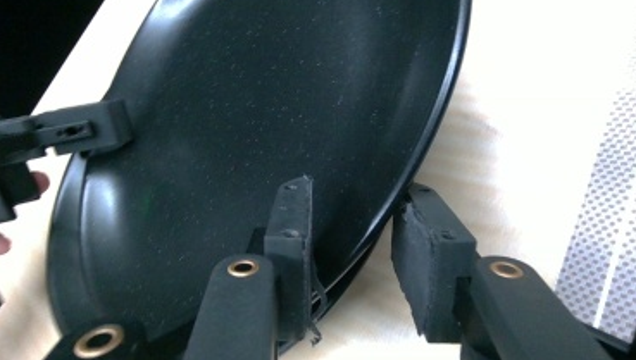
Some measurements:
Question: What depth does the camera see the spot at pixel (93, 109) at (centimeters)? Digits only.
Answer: 19.5

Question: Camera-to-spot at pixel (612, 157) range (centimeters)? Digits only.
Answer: 12.5

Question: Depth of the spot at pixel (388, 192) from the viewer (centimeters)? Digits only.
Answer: 9.0

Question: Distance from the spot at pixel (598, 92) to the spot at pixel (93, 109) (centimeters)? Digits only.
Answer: 22.8

